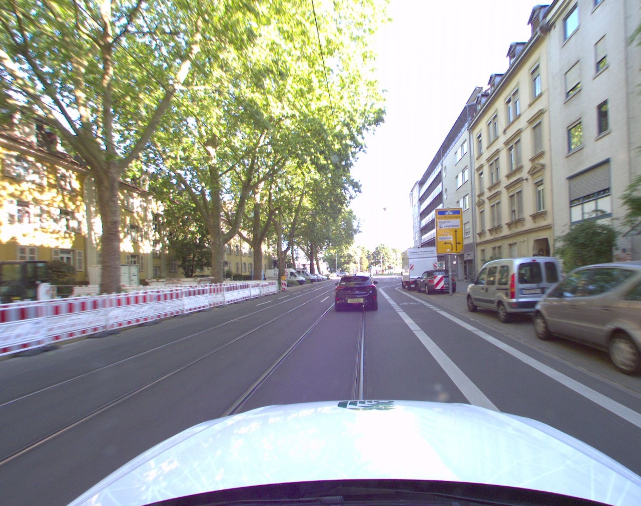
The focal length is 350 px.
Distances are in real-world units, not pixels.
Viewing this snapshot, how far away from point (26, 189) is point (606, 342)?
31.9 m

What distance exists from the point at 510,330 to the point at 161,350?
7962mm

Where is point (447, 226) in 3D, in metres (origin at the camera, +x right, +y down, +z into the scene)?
(7.10, -1.42, 18.45)

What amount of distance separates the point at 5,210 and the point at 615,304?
30757mm

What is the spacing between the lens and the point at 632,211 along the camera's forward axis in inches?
390

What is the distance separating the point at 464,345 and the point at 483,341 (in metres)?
0.61

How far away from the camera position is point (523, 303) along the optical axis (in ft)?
27.8

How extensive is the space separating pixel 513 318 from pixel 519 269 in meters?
1.32

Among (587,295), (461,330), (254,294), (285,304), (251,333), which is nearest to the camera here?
(587,295)

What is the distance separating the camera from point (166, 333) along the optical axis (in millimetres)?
10182

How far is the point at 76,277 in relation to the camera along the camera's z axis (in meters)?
28.9

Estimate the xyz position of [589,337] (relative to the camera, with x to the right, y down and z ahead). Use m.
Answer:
(4.48, 1.39, 5.19)

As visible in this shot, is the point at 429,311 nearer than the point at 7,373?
No

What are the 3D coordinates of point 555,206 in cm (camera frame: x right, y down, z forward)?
(1277, -248, 1742)

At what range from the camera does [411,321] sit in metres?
9.95

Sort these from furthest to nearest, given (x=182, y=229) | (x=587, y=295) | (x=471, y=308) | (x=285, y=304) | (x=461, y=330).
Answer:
(x=182, y=229), (x=285, y=304), (x=471, y=308), (x=461, y=330), (x=587, y=295)

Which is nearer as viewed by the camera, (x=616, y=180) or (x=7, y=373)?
(x=7, y=373)

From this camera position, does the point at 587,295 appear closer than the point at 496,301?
Yes

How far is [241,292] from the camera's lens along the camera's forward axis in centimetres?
2134

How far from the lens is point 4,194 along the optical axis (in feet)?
79.2

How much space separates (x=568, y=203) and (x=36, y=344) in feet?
68.4

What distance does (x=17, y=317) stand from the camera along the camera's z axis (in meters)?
8.10

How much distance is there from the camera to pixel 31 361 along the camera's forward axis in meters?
7.78
